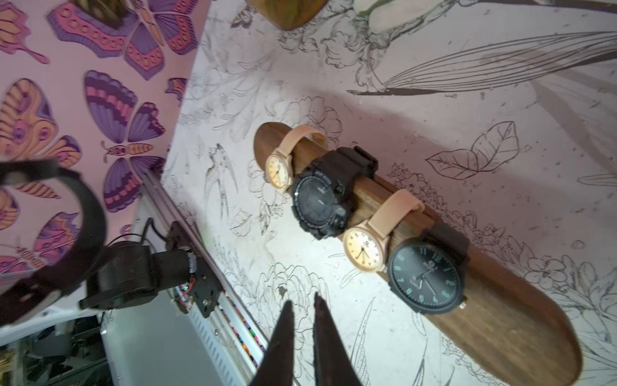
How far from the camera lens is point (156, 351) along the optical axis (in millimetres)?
502

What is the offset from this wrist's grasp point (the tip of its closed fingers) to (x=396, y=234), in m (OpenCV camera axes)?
(0.059, -0.023, 0.044)

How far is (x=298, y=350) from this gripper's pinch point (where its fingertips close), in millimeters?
239

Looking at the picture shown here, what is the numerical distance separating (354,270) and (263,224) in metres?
0.151

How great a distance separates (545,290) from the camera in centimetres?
16.1

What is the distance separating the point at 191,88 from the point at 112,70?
160mm

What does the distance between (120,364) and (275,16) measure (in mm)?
912

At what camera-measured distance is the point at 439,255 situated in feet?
0.399

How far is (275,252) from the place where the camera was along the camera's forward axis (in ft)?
1.033

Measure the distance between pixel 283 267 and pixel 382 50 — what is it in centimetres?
28.0

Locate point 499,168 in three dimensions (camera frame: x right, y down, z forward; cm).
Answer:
(16.2, -1.6, 17.9)

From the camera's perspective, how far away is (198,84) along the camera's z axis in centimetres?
46.0

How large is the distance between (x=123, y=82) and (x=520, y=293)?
679mm

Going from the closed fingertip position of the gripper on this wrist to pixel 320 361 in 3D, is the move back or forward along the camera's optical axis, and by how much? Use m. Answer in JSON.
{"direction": "back", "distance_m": 0.031}

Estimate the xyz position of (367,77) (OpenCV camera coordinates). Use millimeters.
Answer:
(74, -119, 248)

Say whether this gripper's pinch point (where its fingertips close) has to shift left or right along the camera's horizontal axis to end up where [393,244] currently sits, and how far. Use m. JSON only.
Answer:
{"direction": "right", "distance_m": 0.058}

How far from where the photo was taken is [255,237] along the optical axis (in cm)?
34.1

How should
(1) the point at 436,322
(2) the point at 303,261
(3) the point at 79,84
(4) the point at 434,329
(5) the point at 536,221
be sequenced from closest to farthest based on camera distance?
(1) the point at 436,322, (5) the point at 536,221, (4) the point at 434,329, (2) the point at 303,261, (3) the point at 79,84

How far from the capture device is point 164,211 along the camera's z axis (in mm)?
522

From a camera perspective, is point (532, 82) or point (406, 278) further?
point (532, 82)

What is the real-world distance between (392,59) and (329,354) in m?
0.259

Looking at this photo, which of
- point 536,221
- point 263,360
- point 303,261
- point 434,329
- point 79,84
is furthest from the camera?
point 79,84

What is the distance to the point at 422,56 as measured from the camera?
216 mm

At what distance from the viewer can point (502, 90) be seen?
0.180 meters

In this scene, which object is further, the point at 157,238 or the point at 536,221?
the point at 157,238

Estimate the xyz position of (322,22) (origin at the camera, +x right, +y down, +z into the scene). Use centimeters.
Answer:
(2.6, -20.5, 28.7)

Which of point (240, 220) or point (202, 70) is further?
point (202, 70)
